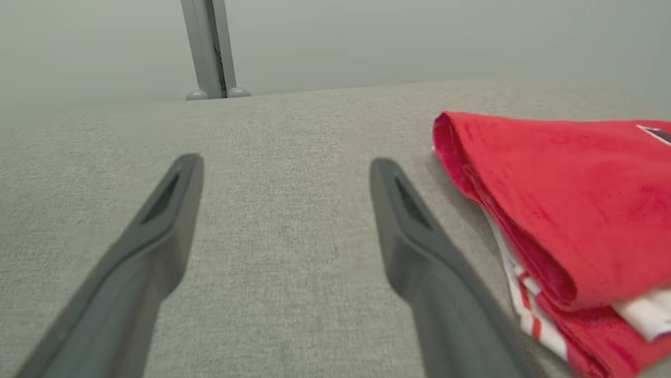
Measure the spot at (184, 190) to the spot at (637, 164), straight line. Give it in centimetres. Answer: Approximately 24.4 centimeters
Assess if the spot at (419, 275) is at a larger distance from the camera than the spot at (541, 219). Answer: No
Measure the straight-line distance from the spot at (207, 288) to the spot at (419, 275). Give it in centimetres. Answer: Approximately 15.4 centimeters
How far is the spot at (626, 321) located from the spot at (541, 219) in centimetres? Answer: Approximately 5.1 centimeters
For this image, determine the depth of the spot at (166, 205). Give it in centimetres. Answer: Approximately 8.5 centimeters
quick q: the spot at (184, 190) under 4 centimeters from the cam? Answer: No
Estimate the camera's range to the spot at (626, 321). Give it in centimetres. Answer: Approximately 19.0 centimeters
